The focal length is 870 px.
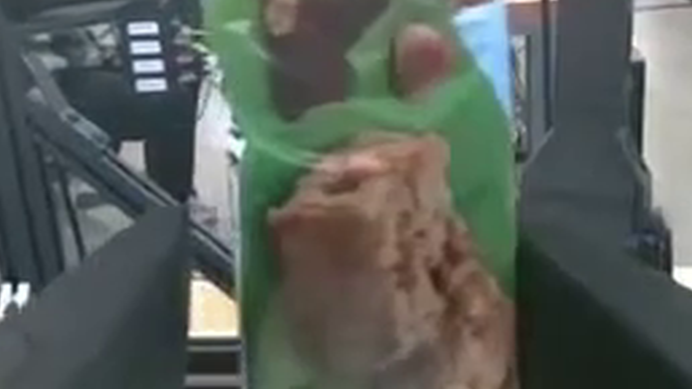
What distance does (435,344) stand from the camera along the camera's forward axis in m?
0.095

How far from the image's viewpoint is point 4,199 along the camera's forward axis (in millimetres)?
581

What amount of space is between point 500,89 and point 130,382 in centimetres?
4.5

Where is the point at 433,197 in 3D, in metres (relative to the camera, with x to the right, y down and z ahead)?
(0.009, 0.000, 0.089)

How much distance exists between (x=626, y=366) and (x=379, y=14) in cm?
3.9

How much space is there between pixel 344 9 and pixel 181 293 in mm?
35

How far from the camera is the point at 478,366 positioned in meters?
0.098

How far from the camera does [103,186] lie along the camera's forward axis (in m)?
0.555

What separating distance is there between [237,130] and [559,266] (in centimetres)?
3.6

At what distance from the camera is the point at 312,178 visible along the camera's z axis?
0.086 m

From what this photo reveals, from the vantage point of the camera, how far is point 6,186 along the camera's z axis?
1.893 ft

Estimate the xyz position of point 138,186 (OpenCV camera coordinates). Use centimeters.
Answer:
(-13.4, -0.6, 55.2)

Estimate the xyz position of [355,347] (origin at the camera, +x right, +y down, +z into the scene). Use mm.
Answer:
(1, 16, 93)

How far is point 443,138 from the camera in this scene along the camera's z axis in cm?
8.8

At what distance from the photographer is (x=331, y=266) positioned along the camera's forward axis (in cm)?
9.0

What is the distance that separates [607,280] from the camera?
3.43 inches
